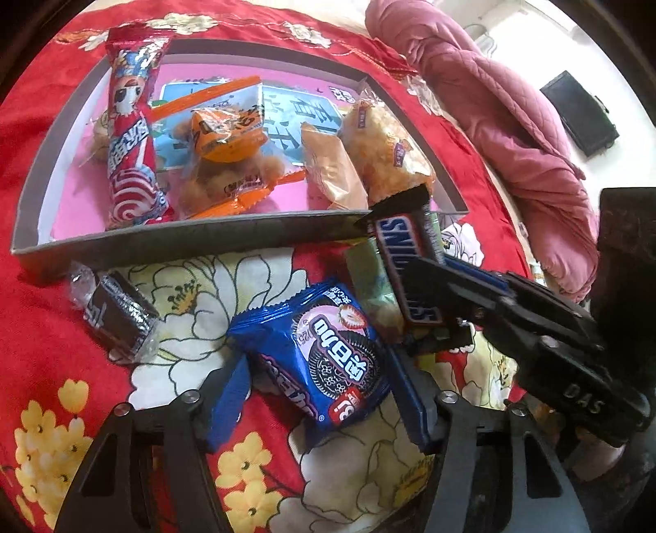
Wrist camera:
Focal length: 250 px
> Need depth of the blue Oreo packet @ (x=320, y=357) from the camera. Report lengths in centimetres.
~10.3 cm
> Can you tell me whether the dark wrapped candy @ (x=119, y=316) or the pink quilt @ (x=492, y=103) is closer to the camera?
The dark wrapped candy
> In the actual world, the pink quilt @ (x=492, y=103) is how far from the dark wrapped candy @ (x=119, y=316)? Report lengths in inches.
~32.2 in
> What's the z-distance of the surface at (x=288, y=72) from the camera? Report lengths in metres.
~0.211 m
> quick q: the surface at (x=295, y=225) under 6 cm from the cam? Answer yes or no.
No
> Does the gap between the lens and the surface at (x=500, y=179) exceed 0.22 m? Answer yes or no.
Yes
